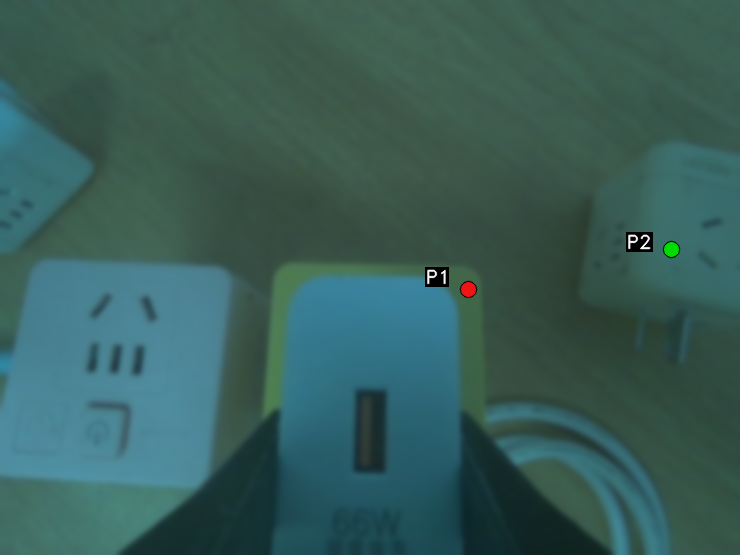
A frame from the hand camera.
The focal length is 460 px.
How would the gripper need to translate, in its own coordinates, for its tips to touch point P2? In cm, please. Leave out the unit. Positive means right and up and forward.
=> [+10.5, +1.1, +7.5]
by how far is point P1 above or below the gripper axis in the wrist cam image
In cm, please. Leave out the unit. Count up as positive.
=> +1.3
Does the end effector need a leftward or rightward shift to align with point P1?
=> right
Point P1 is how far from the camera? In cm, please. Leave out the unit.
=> 12.7
